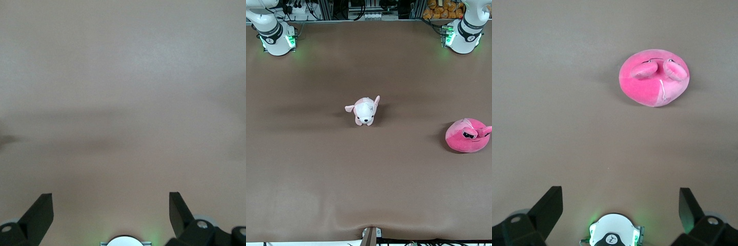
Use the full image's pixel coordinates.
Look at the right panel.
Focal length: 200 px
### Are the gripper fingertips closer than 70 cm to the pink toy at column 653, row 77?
yes

